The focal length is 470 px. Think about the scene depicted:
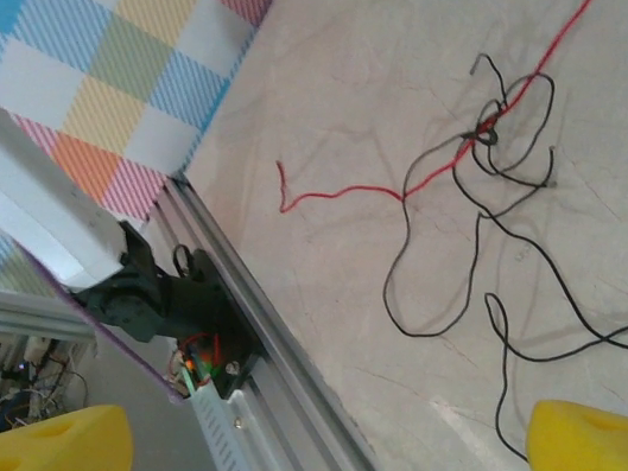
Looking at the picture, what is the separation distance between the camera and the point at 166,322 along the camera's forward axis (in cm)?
43.8

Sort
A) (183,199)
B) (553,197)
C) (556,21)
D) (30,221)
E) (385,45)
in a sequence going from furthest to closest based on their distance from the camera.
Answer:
(183,199)
(385,45)
(30,221)
(556,21)
(553,197)

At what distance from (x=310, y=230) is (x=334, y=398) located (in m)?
0.153

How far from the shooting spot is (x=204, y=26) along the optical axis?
670mm

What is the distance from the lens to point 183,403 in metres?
0.507

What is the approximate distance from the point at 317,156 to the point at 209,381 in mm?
254

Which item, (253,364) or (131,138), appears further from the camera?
(131,138)

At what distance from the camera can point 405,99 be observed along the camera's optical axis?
390 millimetres

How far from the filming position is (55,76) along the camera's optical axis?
61.1cm

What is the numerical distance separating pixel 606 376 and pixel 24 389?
1.092 meters

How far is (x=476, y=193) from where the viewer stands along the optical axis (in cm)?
31.0

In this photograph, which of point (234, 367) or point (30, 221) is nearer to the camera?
point (30, 221)

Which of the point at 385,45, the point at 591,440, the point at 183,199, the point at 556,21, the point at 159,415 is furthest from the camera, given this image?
the point at 183,199

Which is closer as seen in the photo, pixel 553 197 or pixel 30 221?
pixel 553 197

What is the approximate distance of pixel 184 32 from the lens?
0.661 m

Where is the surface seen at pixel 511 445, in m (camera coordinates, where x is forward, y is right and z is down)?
(0.246, 0.107, 0.114)

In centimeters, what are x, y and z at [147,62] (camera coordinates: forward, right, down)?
(65.6, -23.1, -24.1)

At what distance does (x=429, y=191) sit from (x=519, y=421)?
0.166 metres

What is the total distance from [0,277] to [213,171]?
36.2cm

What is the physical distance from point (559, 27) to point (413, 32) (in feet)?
0.440

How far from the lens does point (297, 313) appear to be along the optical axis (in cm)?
41.1

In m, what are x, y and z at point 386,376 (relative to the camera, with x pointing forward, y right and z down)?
(0.320, 0.050, 0.098)

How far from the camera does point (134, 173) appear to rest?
2.356ft
